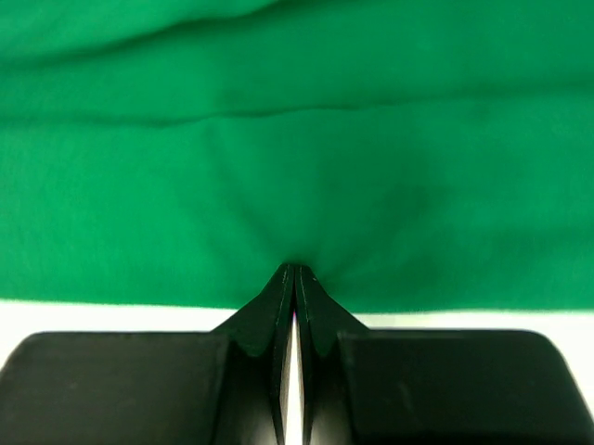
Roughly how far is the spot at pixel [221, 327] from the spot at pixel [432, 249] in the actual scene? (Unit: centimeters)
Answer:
Approximately 9.2 cm.
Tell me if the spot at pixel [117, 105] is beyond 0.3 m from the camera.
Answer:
No.
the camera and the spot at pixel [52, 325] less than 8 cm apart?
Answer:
No.
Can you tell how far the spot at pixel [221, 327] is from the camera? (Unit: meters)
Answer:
Approximately 0.084 m.
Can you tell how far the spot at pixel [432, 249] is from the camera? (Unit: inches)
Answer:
Approximately 5.6 in.
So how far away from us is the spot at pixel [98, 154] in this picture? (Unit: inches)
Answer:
Approximately 5.9 in.
